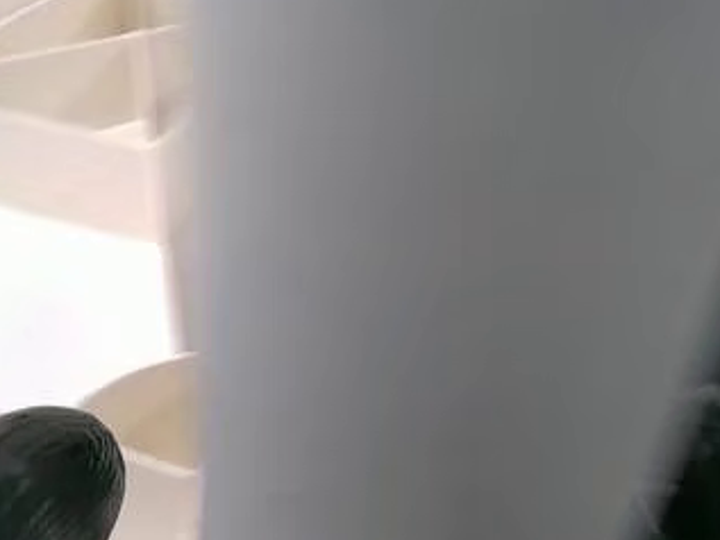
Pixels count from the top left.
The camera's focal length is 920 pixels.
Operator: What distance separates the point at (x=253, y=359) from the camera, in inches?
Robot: Depth: 2.4 inches.
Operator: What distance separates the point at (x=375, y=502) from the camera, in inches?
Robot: Depth: 2.4 inches.
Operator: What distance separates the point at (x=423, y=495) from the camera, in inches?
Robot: Depth: 2.4 inches.
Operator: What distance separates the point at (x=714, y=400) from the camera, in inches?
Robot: Depth: 3.3 inches.
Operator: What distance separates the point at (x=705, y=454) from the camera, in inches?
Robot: Depth: 3.0 inches.
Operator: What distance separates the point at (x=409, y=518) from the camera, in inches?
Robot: Depth: 2.4 inches.
